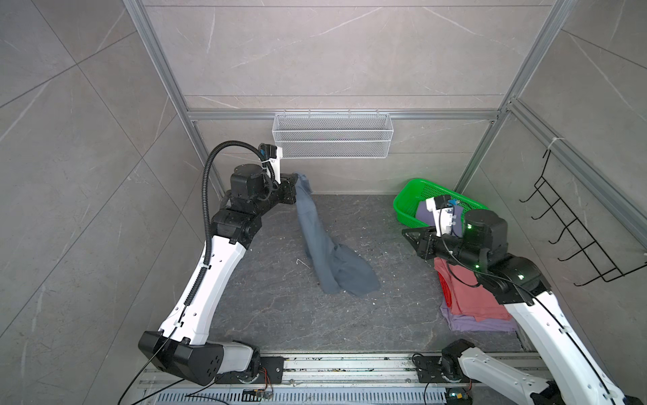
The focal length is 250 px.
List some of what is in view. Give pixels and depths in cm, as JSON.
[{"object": "black wire hook rack", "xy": [607, 270], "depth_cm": 59.4}, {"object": "folded red t shirt", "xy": [444, 282], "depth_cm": 88.8}]
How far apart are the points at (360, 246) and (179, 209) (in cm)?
72.4
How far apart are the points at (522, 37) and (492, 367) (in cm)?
94.7
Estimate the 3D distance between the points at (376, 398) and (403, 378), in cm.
10.1
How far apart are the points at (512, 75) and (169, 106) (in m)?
1.197
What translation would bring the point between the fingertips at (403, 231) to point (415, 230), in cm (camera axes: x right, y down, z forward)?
1.3, -0.6, -5.4
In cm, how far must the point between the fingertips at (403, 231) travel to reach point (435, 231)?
10.8
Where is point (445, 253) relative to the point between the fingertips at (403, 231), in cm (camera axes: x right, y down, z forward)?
5.7, 4.0, -11.6
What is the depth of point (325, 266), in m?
0.854
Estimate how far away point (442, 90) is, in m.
0.881
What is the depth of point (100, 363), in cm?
61.6
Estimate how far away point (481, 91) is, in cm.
89.4
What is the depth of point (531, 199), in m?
0.825
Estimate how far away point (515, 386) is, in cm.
49.8
